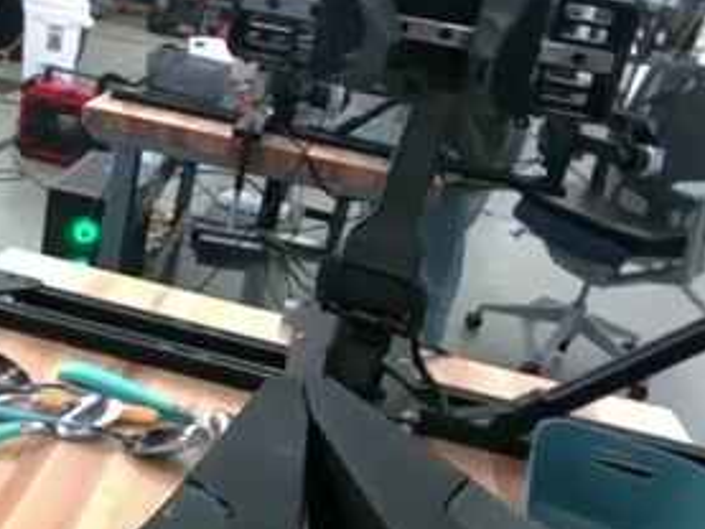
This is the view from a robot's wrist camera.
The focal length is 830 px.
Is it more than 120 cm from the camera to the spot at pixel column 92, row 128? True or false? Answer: true
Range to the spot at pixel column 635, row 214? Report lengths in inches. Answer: Close to 113.0 in.
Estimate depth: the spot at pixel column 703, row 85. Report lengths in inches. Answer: The depth is 109.1 in.
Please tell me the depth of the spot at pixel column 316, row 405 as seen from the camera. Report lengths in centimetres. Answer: Approximately 9.5 cm.
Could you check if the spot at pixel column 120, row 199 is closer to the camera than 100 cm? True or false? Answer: false
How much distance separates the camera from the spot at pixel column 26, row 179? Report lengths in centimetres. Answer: Around 363.4 cm.
